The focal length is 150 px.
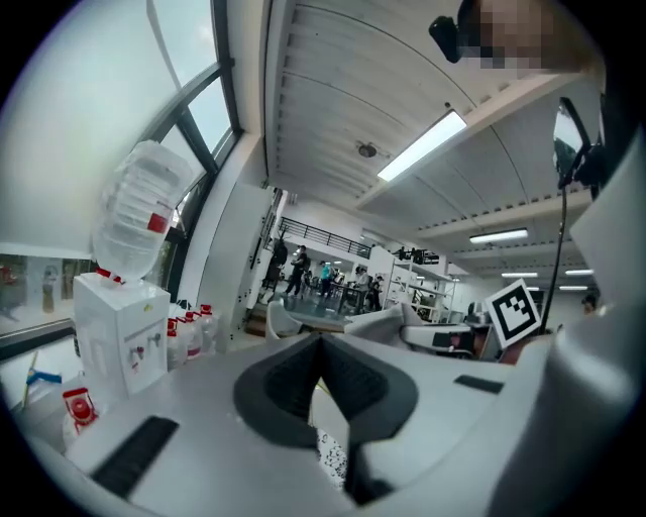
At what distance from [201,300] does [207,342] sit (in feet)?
1.671

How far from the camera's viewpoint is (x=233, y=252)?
162.3 centimetres

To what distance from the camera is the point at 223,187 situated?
60.50 inches

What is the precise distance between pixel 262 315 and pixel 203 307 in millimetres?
1455

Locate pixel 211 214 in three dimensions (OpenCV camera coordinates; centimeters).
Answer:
(-130.3, -49.4, 151.3)

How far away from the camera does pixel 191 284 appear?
1473mm

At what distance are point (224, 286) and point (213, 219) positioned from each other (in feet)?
2.617

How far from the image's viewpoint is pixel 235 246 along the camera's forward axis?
162.7cm

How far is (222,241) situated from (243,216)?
1.268 feet

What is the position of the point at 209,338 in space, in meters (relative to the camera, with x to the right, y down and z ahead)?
(-1.297, 0.943, 1.375)

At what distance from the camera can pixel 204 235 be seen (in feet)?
4.931

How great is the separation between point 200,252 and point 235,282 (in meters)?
0.551

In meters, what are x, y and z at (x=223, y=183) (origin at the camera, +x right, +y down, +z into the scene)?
(-1.195, -0.887, 1.535)

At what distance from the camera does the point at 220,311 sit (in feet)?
5.225

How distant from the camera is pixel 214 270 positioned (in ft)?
5.111

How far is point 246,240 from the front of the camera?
1665 millimetres

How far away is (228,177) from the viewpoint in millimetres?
1549
